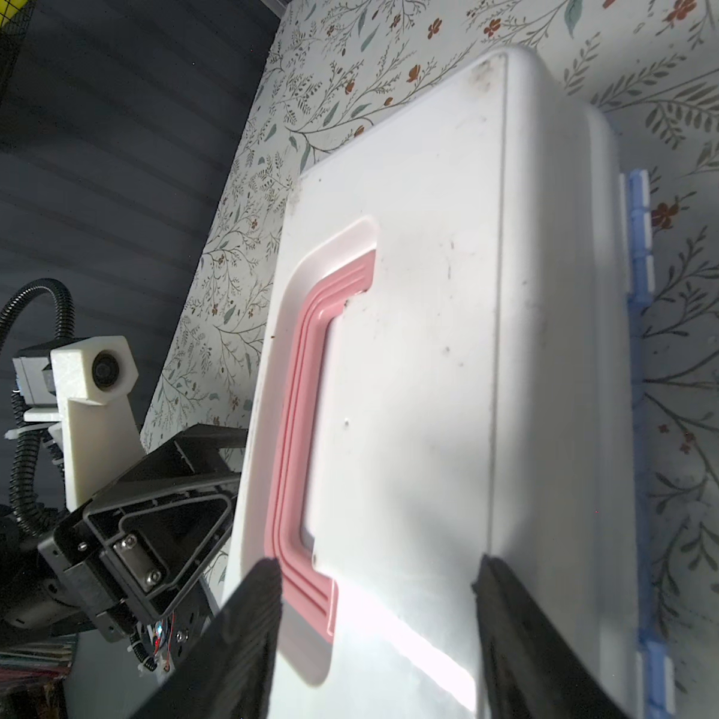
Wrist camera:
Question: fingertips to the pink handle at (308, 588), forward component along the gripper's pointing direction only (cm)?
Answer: 3.3 cm

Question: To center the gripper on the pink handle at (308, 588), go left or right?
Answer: left

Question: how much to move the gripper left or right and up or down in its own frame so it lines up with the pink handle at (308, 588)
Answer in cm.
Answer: left: 2.5 cm and down: 5.0 cm

